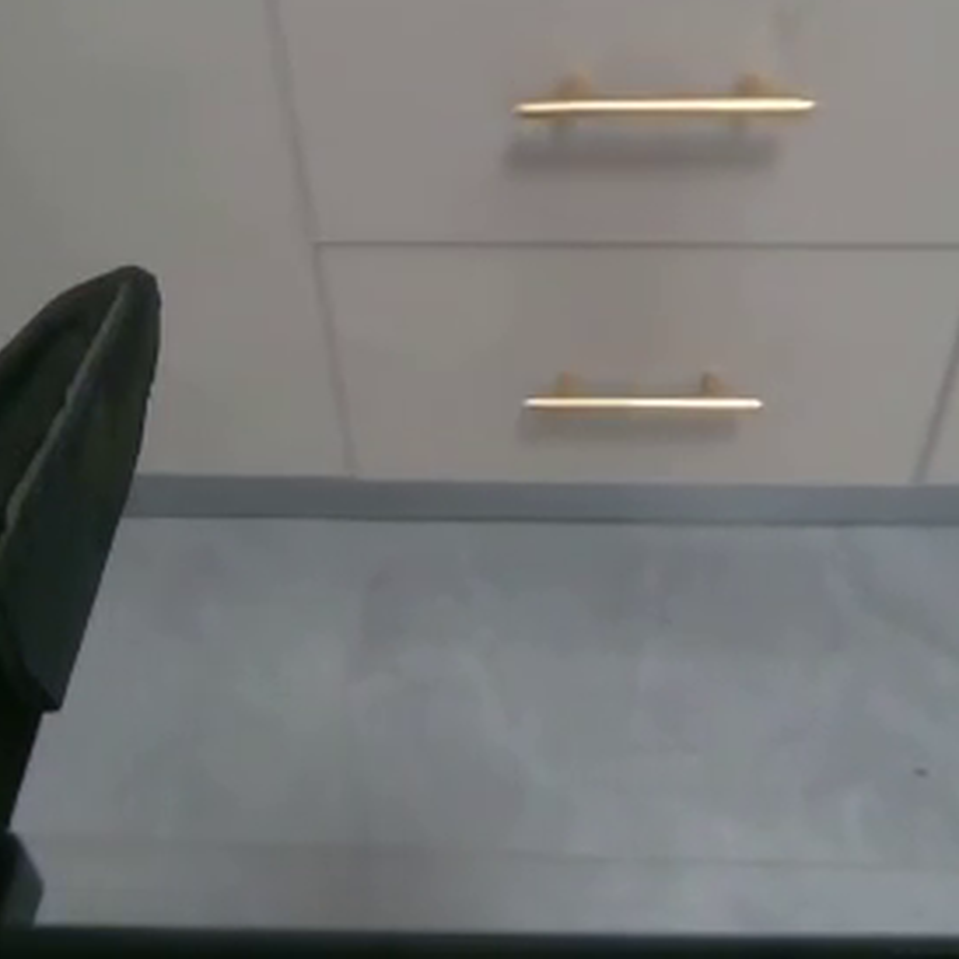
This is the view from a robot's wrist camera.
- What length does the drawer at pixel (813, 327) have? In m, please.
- Somewhere around 0.423 metres.
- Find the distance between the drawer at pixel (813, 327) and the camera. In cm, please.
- Approximately 77.4 centimetres.
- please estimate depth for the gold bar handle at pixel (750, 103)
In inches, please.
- It's about 25.2 inches away.
